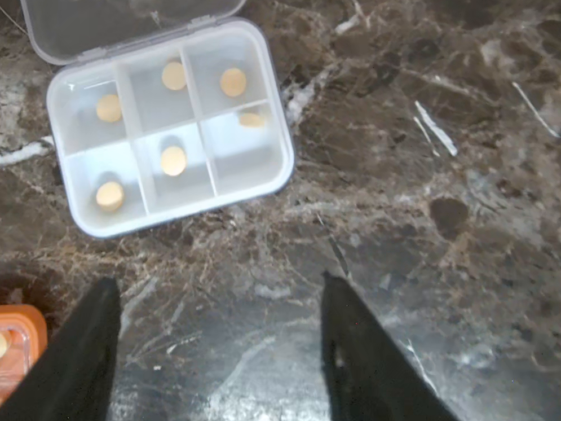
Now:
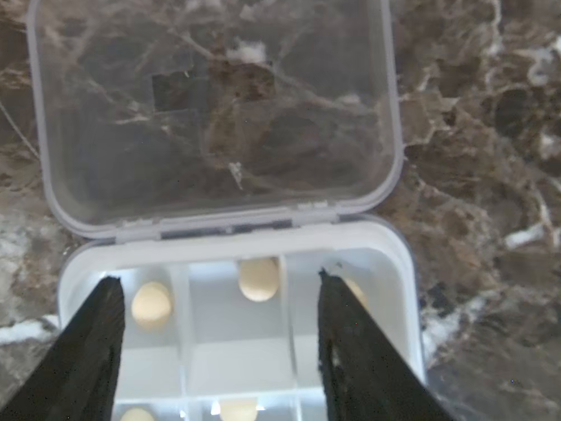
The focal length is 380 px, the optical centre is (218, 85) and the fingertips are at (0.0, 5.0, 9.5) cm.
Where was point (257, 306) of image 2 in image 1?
[176, 93]
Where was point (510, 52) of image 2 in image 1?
out of view
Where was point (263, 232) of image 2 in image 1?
[170, 40]
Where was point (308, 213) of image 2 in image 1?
[198, 23]
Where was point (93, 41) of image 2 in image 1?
out of view
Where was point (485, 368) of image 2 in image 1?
[336, 116]
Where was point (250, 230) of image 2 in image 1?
[162, 41]
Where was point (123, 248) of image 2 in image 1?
[84, 67]
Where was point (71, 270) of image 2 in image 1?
[52, 89]
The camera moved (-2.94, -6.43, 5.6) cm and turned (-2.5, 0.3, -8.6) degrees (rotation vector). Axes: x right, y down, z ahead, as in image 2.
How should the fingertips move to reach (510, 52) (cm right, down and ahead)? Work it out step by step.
Match in image 1: out of view, so can't triangulate
Depth ≈ 11.0 cm
Right of the camera = (x - centre x) * depth / focal length = (510 - 218) * 11.0 / 380 = 8.5 cm
Down from the camera = (y - centre y) * depth / focal length = (52 - 85) * 11.0 / 380 = -1.0 cm
From the fingertips = (right, down, depth) - fingertips = (8.5, -1.0, 11.0) - (0.0, 5.0, 9.5) = (8.5, -6.0, 1.5) cm
Would the fingertips close on that exact spot? no
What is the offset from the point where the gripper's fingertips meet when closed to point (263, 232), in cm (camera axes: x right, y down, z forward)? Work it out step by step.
Match in image 1: (170, 40)
Lens distortion: small
Without the rotation = (170, 40) rotated by (2.5, -0.3, 8.6) degrees = (176, 16)
Parallax in y = 16 - 232 = -216 px
Pixels from centre = 16 - 85 = -69 px
Depth = (focal length * move down - pixels from centre * move ahead) / parallax = (380 * (-6.43) - (-69) * 5.6) / (-216) = (-2443.4 - (-386.4)) / (-216) = -2057 / (-216) = 9.5 cm
Right of the camera ≈ 1.1 cm
Down from the camera ≈ 3.4 cm
From the fingertips = (right, down, depth) - fingertips = (1.1, 3.4, 9.5) - (0.0, 5.0, 9.5) = (1.1, -1.6, 0.0) cm
Would the fingertips close on that exact spot? maybe
